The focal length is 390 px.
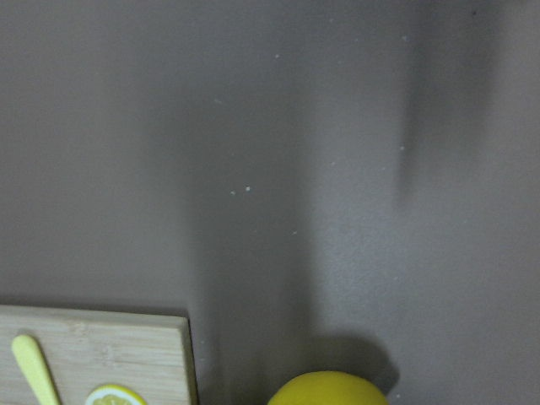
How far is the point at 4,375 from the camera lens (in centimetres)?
33.4

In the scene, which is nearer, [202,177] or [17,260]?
[202,177]

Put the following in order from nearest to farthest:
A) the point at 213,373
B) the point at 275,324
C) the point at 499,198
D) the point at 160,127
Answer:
the point at 499,198, the point at 160,127, the point at 275,324, the point at 213,373

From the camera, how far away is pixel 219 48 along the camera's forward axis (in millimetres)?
251

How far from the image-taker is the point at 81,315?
311mm

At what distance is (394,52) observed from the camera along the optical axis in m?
0.233

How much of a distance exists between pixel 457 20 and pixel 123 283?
0.966ft

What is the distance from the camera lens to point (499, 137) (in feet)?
0.768

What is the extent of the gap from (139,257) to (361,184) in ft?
0.579

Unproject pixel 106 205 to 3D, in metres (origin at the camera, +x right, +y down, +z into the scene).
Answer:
(-0.125, 0.003, 0.296)

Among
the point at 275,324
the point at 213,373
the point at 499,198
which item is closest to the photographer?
the point at 499,198

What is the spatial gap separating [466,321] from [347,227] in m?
0.105

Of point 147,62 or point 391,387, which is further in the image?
point 391,387

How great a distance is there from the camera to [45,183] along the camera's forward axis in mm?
301

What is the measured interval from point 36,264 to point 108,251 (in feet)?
0.228

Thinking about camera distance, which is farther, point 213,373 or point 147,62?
point 213,373

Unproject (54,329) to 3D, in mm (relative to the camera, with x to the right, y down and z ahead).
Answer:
(-174, 103, 312)

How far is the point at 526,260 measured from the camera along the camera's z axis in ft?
0.820

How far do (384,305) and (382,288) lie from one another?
0.014 meters

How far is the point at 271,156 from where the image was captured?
0.862ft

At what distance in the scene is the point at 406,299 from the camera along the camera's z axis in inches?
10.70

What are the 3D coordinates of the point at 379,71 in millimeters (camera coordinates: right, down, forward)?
(66, -79, 237)

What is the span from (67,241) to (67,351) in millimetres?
89
